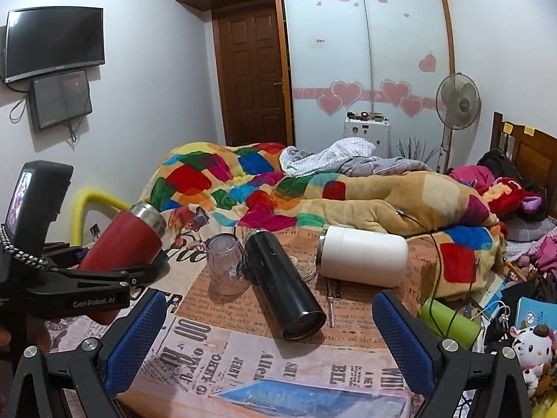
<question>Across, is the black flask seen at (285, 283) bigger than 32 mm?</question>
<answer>yes</answer>
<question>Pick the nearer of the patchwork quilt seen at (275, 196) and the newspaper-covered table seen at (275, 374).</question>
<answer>newspaper-covered table</answer>
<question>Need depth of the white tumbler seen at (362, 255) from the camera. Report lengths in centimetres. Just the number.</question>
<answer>33.9</answer>
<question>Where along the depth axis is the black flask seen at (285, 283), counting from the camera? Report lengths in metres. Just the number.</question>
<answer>0.327</answer>
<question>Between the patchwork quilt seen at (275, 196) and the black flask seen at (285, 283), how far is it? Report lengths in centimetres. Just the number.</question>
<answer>58.3</answer>
